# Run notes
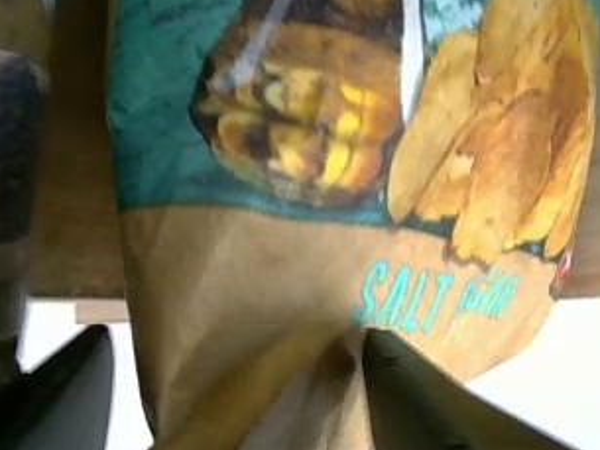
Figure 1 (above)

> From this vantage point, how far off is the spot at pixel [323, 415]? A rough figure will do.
13 cm
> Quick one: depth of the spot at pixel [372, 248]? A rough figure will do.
14 cm
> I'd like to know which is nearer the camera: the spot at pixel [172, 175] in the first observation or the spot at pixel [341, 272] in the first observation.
the spot at pixel [172, 175] in the first observation
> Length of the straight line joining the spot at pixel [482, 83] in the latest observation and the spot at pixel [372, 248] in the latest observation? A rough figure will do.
4 cm
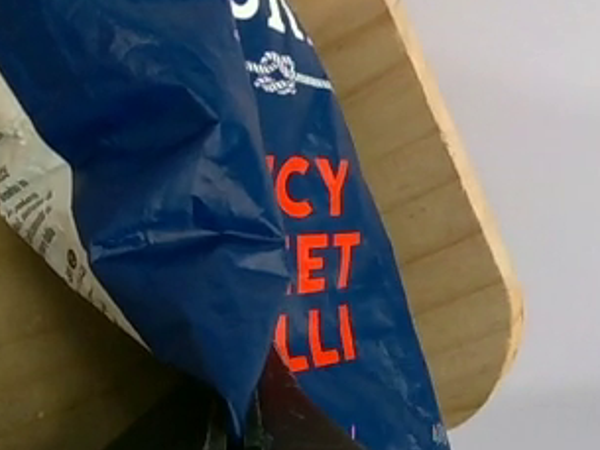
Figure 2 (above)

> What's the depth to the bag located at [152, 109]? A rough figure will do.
11 cm
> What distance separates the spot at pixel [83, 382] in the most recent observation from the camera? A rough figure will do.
13 cm
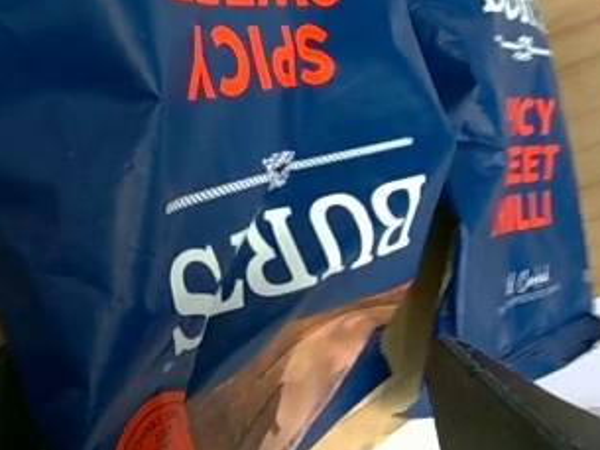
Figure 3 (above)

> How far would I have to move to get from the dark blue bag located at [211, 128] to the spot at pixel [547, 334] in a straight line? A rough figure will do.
19 cm
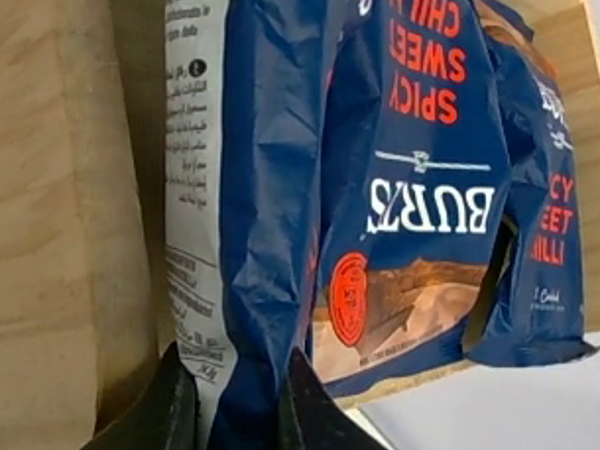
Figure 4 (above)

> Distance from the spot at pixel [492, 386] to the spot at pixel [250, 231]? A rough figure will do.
89 cm
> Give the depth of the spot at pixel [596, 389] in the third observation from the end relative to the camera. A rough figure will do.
65 cm
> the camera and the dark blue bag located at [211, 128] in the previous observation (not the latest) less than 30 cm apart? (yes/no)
yes
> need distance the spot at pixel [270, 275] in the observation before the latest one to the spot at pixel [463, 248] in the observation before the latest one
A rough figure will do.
8 cm
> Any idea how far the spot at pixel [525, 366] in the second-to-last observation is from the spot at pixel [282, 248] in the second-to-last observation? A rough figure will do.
14 cm
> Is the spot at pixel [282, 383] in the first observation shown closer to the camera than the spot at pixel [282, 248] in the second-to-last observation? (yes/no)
yes
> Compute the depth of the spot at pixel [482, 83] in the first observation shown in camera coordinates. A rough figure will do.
15 cm
